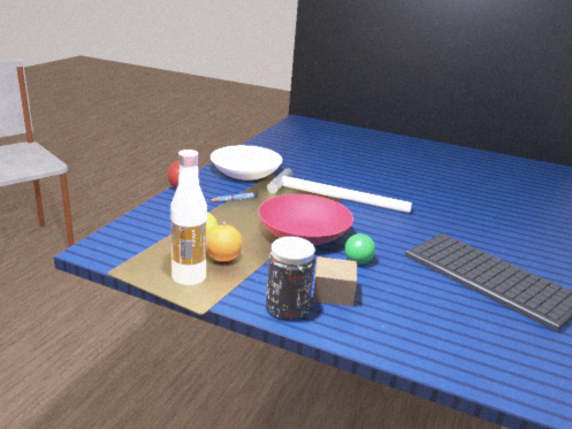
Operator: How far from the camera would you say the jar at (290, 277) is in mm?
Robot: 843 millimetres
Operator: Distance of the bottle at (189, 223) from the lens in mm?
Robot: 896 millimetres
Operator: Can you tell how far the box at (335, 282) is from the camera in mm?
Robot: 916 millimetres
